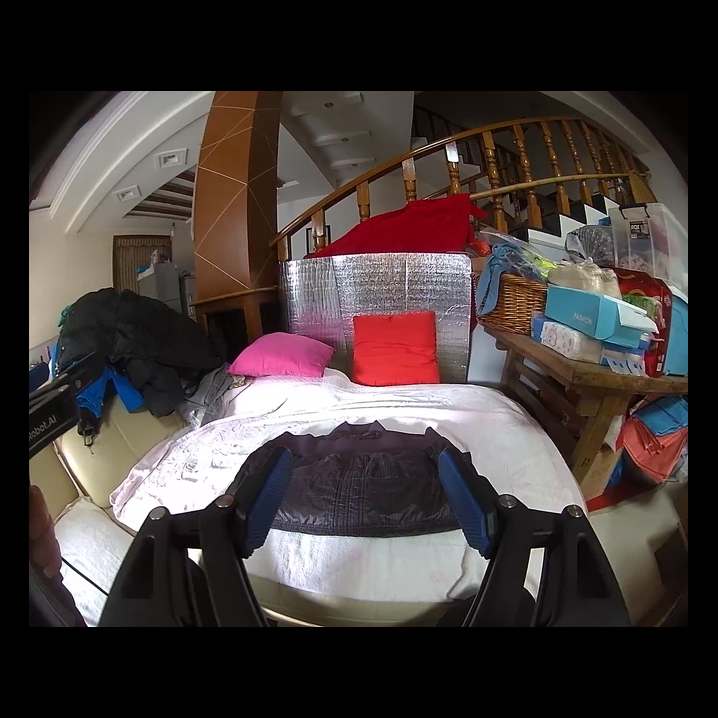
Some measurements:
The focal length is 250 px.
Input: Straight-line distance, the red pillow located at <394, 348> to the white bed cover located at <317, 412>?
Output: Roughly 511 mm.
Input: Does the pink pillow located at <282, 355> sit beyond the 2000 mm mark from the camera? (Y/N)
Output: N.
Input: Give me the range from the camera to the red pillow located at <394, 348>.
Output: Roughly 1201 mm.
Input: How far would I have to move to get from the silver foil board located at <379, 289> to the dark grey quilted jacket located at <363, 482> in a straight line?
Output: Roughly 1045 mm.
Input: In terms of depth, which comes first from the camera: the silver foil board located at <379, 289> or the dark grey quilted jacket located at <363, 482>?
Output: The dark grey quilted jacket.
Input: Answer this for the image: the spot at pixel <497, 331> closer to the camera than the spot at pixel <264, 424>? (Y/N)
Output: N.
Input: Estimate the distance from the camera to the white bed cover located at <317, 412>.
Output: Roughly 897 mm.
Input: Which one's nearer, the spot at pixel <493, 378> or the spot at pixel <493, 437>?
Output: The spot at pixel <493, 437>.
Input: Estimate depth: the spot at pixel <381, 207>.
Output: Roughly 3634 mm.
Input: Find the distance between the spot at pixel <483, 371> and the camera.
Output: Roughly 1355 mm.
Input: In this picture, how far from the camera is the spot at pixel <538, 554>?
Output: Roughly 302 mm.
